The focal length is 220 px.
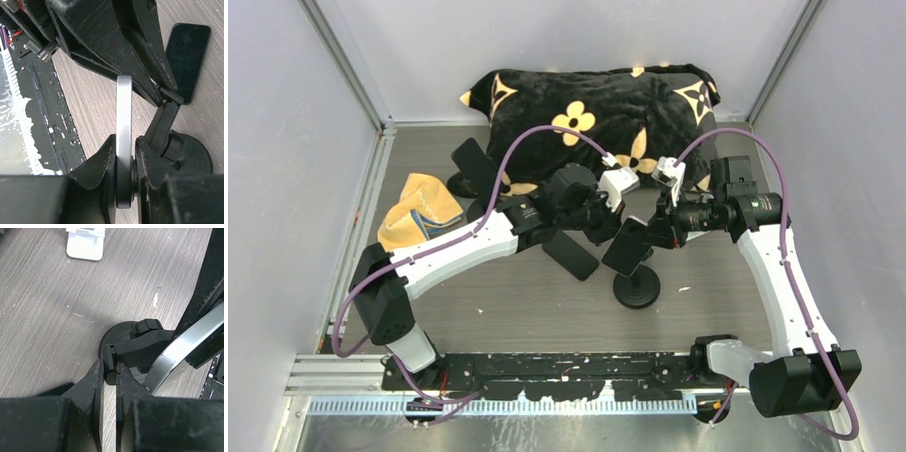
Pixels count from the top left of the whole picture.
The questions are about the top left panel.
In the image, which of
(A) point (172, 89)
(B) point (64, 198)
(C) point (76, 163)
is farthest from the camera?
(C) point (76, 163)

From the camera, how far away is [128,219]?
1.219ft

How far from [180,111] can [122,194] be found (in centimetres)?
29.0

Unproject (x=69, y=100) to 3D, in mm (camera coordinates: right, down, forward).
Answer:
(-91, -24, 470)

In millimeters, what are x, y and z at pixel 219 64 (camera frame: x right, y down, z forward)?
(185, -82, 354)

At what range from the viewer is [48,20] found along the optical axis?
0.318 feet

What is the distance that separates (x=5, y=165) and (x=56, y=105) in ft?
0.600

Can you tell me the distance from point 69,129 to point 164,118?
325mm

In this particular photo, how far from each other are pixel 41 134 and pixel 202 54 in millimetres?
364

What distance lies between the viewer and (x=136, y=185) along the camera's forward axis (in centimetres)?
10.8

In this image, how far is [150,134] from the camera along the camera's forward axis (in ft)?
0.527

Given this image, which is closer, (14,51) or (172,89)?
(172,89)

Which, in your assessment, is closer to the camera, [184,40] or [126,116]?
[126,116]

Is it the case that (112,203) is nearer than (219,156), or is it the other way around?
(112,203)

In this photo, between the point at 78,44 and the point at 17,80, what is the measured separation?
1.475 ft

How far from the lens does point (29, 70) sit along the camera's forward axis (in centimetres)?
52.9

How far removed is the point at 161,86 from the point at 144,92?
0.054 ft

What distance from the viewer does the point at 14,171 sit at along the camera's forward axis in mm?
492

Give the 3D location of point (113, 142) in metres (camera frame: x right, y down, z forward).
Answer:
(0.001, 0.018, 0.124)

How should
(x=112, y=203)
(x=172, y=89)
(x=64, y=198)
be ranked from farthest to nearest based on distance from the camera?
(x=172, y=89), (x=112, y=203), (x=64, y=198)

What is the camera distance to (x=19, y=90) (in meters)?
0.529

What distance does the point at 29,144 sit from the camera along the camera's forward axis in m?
0.489

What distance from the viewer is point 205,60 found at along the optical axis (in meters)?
0.365
